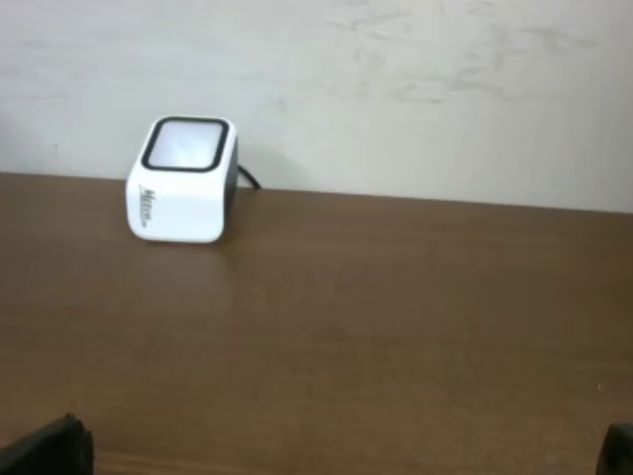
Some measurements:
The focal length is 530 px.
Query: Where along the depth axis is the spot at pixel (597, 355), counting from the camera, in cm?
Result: The depth is 38.0 centimetres.
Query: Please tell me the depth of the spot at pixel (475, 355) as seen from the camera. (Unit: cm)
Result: 37.6 centimetres.
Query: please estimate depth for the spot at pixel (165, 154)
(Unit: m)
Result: Depth: 0.518 metres.
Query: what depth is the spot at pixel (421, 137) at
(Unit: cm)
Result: It's roughly 58.8 centimetres from the lens.
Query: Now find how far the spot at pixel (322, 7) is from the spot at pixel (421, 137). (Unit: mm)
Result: That's roughly 172 millimetres.
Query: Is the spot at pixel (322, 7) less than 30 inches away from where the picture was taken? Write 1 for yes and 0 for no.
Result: 1
